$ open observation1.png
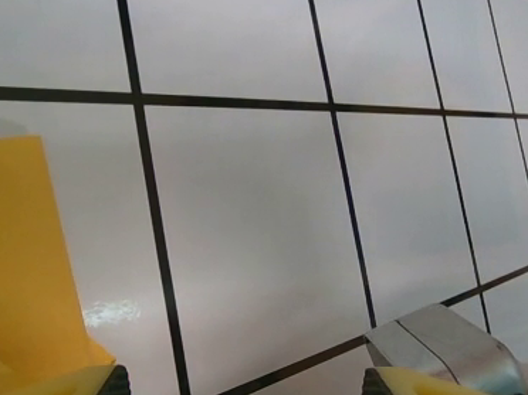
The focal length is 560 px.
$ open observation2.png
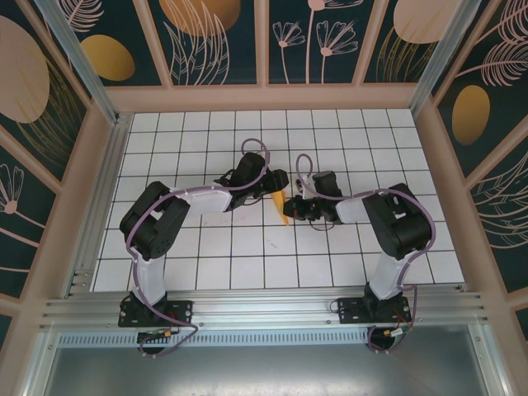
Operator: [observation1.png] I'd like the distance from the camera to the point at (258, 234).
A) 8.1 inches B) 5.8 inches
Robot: A
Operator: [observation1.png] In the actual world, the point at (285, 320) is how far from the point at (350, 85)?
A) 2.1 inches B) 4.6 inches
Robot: B
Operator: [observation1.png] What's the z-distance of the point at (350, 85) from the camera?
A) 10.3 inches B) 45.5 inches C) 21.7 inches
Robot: A
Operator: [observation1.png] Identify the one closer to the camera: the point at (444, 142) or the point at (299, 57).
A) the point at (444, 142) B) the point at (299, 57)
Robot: B
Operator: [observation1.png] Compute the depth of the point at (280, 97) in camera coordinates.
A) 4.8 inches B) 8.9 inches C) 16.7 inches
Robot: B
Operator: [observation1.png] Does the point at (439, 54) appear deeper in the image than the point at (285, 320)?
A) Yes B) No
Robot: A
